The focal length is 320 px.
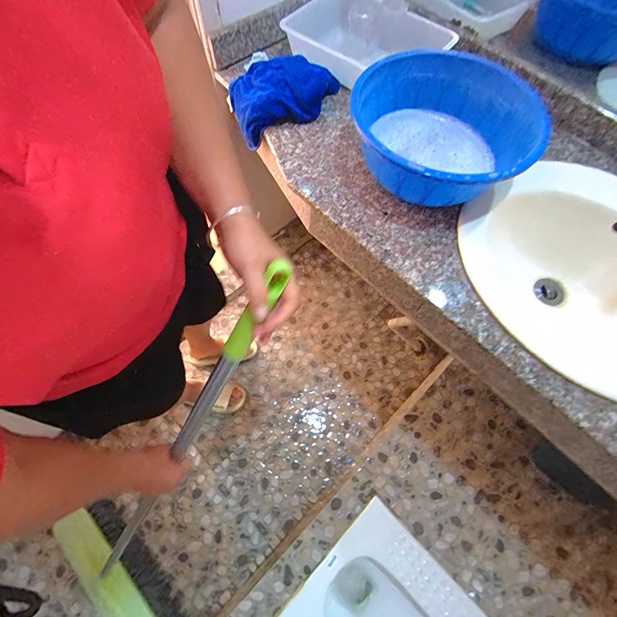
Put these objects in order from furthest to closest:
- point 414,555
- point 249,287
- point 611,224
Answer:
1. point 414,555
2. point 611,224
3. point 249,287

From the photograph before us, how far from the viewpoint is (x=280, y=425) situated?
43.59 inches

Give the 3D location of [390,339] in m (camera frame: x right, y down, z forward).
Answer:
(0.311, 0.119, 1.219)

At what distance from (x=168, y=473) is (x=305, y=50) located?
890 mm

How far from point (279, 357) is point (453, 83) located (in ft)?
2.988

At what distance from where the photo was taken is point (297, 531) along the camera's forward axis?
96.4cm

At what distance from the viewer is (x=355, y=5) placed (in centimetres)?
69.7

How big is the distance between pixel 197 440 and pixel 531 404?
3.116 ft

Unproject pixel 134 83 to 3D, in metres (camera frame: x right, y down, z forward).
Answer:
(-0.118, -0.152, 0.218)

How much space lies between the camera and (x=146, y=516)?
97.5 cm

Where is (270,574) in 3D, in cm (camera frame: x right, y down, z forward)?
(-9.7, 67.8, 81.9)

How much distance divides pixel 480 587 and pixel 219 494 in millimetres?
753

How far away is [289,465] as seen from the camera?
106.0cm

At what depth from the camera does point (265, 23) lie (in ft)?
2.203

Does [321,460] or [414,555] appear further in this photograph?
[321,460]

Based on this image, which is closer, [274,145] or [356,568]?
[274,145]

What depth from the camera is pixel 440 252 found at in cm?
53.8

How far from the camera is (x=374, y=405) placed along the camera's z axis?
1.129m

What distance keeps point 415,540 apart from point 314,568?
0.273 meters

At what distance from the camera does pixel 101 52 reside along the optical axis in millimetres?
192

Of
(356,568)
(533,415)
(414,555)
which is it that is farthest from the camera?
(356,568)

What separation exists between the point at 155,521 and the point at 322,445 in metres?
0.555

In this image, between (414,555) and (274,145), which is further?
(414,555)
